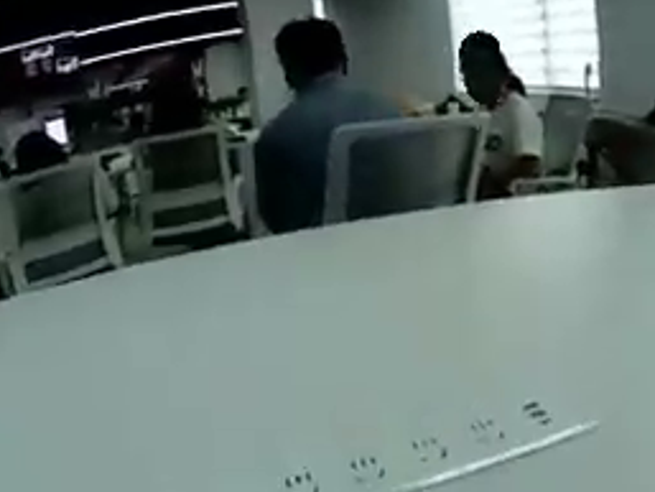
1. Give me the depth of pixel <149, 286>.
I'd say 717 mm.
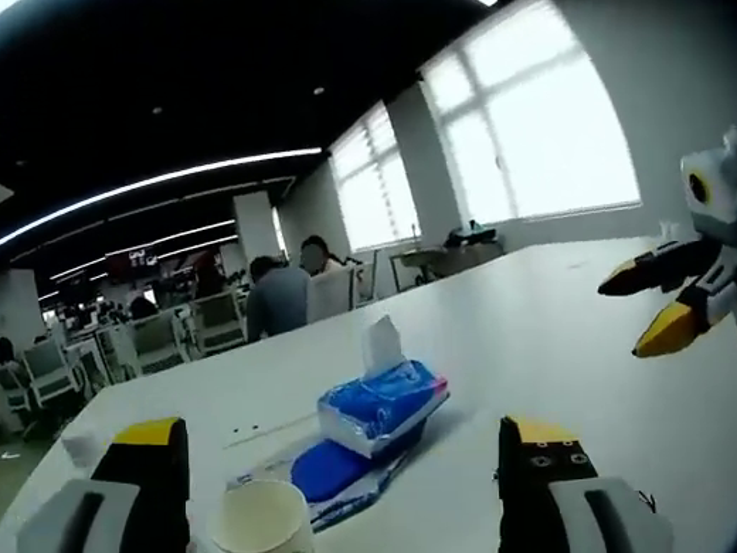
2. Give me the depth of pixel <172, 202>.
I'd say 4421 mm.
